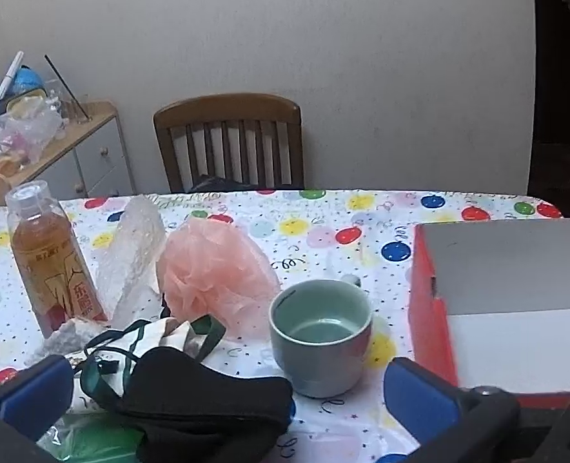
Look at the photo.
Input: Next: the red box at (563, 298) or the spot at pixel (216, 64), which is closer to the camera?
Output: The red box at (563, 298)
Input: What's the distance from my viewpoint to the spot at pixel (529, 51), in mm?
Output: 1171mm
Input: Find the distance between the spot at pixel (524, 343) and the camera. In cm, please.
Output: 41.1cm
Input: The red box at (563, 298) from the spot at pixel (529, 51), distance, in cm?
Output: 102.1cm
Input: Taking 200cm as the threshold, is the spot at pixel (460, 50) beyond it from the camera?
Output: No
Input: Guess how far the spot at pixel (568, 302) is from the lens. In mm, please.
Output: 436mm
